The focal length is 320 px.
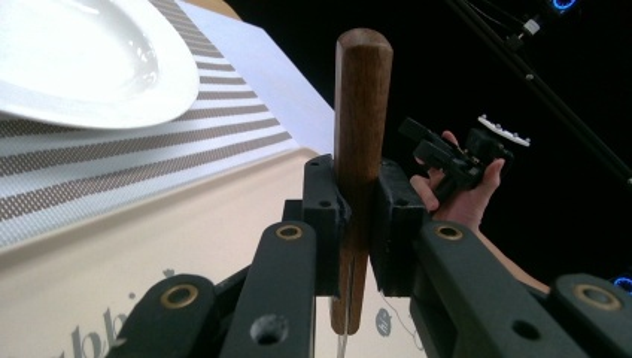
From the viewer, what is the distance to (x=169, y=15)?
0.383 m

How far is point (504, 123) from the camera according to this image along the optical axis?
41.27 inches

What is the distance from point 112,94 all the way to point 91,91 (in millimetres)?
12

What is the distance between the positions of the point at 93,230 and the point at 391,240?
5.90 inches

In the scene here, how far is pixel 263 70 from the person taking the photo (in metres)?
0.482

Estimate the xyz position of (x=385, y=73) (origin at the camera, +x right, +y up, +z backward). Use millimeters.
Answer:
(17, 25, -78)

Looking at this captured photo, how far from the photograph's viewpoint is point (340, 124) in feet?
0.279

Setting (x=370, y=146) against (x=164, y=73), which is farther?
(x=164, y=73)

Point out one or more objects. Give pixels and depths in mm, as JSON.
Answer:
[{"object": "handle", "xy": [361, 134], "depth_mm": 83}]

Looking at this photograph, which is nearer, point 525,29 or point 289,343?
point 289,343

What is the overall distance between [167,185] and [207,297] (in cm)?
18.2

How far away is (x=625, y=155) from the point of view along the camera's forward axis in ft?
3.100

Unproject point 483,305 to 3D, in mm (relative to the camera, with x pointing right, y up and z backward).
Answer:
(27, -20, -51)

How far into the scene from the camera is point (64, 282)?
141 millimetres

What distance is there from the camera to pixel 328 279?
82 millimetres

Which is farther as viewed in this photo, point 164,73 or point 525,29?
point 525,29

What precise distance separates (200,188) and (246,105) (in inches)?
6.87

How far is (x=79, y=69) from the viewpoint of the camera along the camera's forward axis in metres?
0.223
